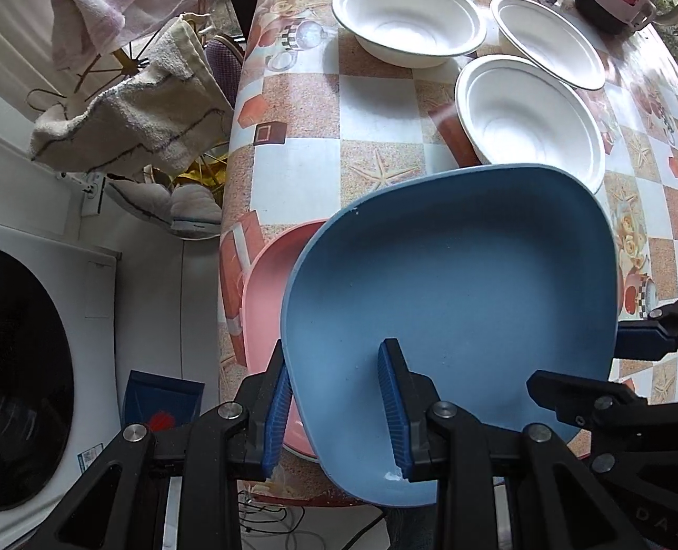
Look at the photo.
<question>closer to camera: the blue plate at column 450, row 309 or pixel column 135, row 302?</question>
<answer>blue plate at column 450, row 309</answer>
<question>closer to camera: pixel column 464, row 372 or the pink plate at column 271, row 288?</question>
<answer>pixel column 464, row 372</answer>
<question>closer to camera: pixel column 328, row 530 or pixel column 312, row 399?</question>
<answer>pixel column 312, row 399</answer>
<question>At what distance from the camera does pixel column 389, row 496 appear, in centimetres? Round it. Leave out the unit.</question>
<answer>11</answer>
